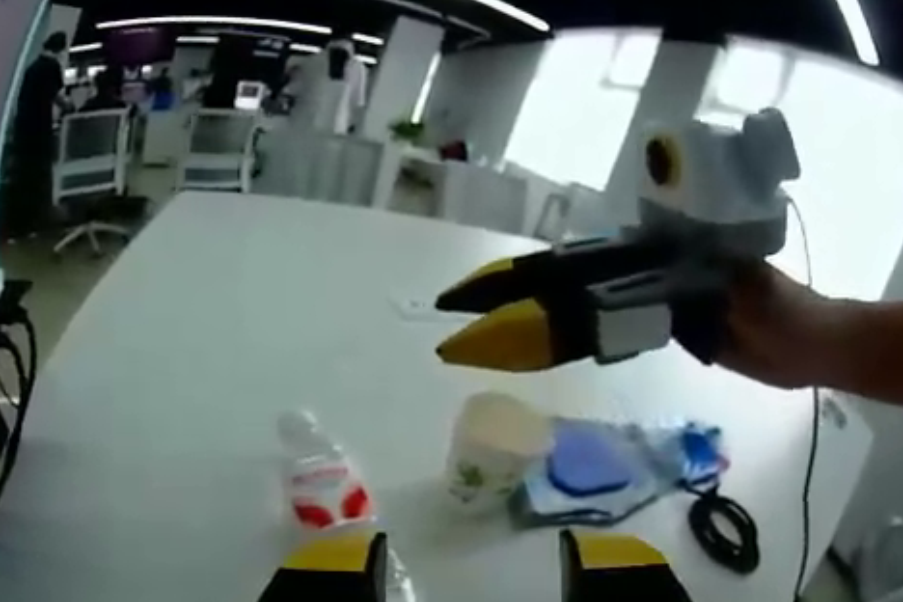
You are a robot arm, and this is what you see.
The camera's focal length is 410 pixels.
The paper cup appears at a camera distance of 11.1 inches.
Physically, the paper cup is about 3.6 inches in length.
